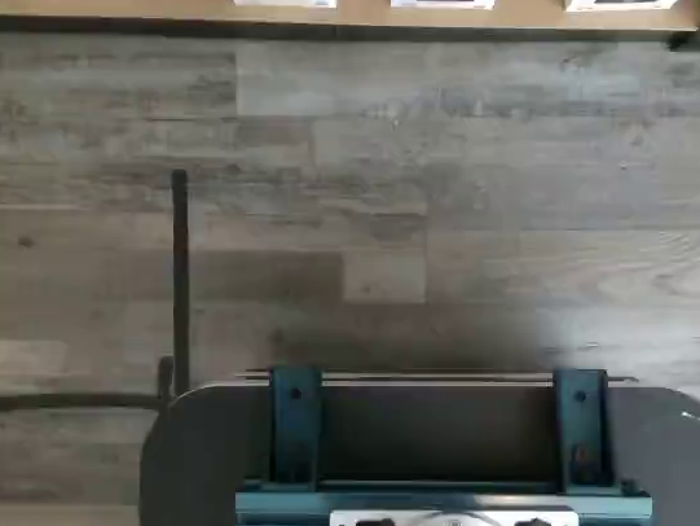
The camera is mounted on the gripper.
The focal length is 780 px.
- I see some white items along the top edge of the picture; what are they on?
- A tan, wood-coloured surface
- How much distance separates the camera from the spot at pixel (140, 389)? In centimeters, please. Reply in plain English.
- Maybe 100.9 centimeters.
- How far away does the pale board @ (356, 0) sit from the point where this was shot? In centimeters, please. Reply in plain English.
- Close to 93.1 centimeters.
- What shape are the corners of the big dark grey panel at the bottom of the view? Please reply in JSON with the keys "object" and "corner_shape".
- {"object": "dark grey panel", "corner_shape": "rounded"}
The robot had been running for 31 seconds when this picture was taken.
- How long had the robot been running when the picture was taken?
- 31 seconds
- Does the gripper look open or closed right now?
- It looks open, with its two upright pieces set well apart.
